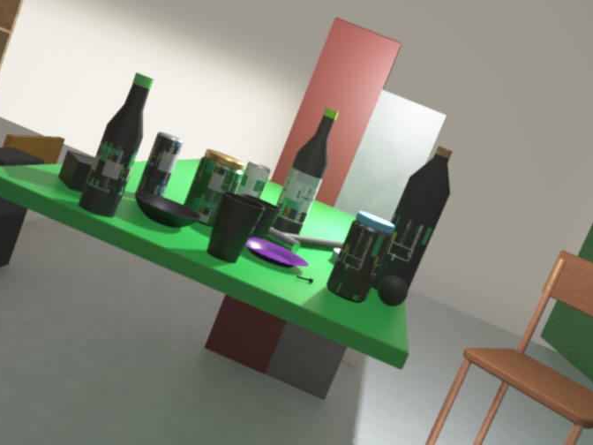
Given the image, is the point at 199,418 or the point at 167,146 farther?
the point at 199,418

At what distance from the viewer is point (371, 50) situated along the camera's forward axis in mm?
2589

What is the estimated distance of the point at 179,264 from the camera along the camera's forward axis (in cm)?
113.6

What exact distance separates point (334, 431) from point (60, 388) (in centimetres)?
94.2

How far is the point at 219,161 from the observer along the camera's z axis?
1405 mm

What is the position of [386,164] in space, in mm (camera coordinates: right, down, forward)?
(319, -206, 2625)

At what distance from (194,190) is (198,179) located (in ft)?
0.071

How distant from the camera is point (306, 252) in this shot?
1569mm

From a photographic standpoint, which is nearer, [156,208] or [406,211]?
[156,208]

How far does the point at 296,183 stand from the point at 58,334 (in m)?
1.165

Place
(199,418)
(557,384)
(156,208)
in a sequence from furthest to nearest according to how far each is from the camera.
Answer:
(557,384) → (199,418) → (156,208)

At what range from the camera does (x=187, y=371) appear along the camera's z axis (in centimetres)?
250.1

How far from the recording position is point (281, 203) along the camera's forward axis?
1645 millimetres

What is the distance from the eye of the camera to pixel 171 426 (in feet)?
6.831

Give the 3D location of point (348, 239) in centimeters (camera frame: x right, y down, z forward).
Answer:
(9.0, 3.0, 128.1)

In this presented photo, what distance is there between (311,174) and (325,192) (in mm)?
1035

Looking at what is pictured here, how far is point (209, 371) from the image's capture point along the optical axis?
2577 millimetres
